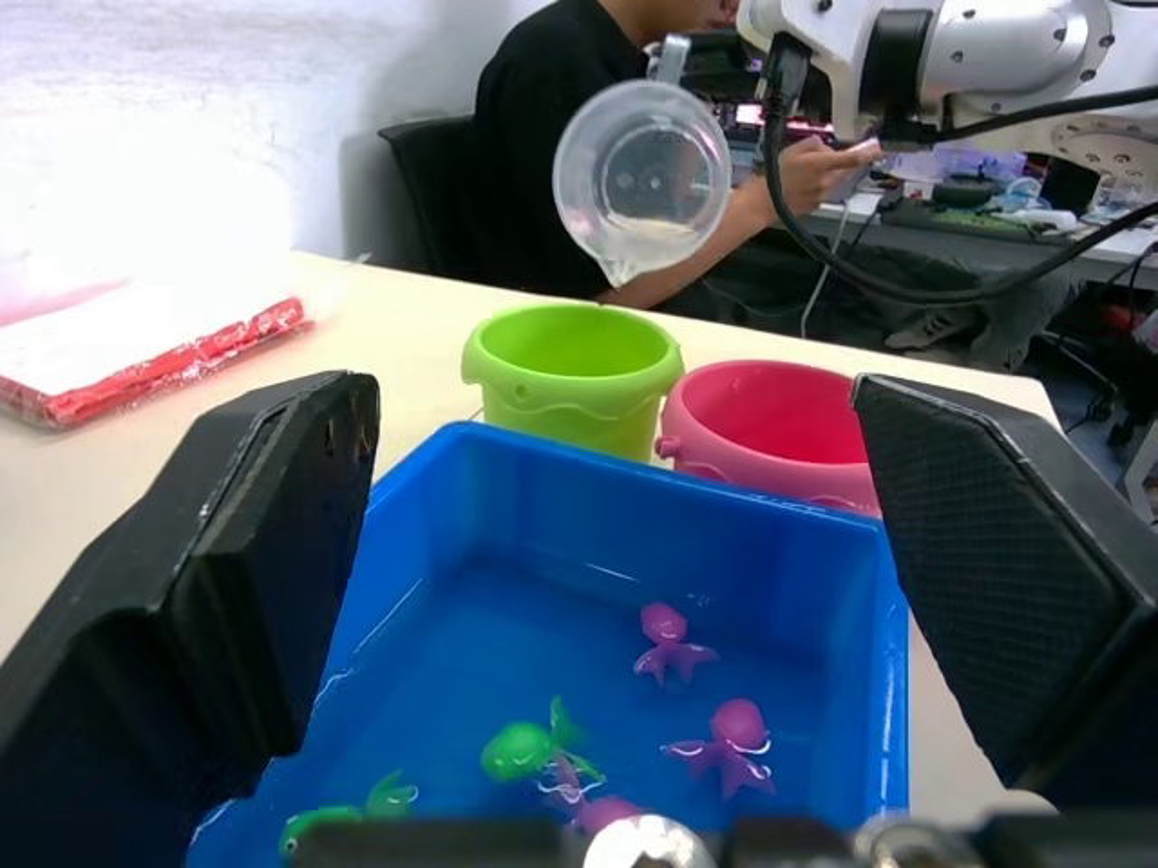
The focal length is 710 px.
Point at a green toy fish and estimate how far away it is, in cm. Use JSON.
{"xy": [525, 749], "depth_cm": 23.5}
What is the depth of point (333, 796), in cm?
22.7
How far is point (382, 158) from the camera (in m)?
0.997
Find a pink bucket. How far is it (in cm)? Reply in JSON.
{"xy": [769, 425], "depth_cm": 37.4}
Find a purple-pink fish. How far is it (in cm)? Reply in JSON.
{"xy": [664, 624], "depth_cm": 29.1}
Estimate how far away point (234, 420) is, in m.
0.071
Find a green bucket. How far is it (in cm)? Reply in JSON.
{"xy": [605, 362], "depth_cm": 41.9}
